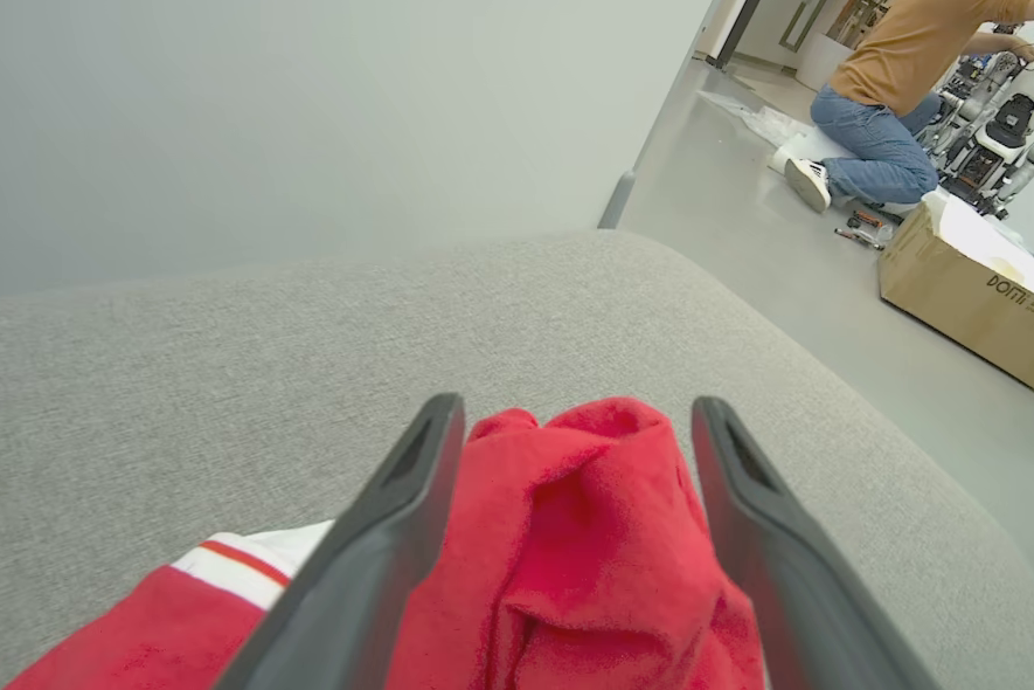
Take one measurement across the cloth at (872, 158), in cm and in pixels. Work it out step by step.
Physical size ≈ 34.9 cm
Opposite edges: (871, 200), (875, 106)
Size in the image = √((875 − 871)² + (200 − 106)²) = 94 px
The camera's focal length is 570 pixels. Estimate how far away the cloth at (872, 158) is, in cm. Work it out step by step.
Distance from the camera = focal length × physical size ÷ size in the image = 570 × 34.9 ÷ 94 = 211.6 cm
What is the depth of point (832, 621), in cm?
6.3
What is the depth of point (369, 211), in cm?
73.2
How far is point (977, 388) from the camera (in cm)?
184.0
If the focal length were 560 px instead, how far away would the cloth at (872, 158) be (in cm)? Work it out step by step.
Distance from the camera = focal length × physical size ÷ size in the image = 560 × 34.9 ÷ 94 = 207.9 cm
